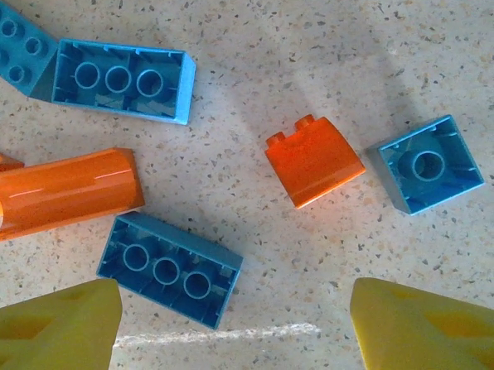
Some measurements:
For a viewer looking at a mirror reflection of this photo, which item sits on the left-hand side, the small blue brick near (141, 82) or the orange curved brick near (314, 160)?
the orange curved brick

After turning the printed photo 180 degrees, which side of the orange curved brick near (314, 160) is the light blue plastic brick near (185, 272) on, left or right?
right

Would a gripper nudging the small blue brick near (141, 82) straight to the image's vertical midline push it left or right?
right

Which of the small blue brick near (141, 82) or the orange curved brick near (314, 160) survives longer if the picture is cropped downward from its top?
the orange curved brick

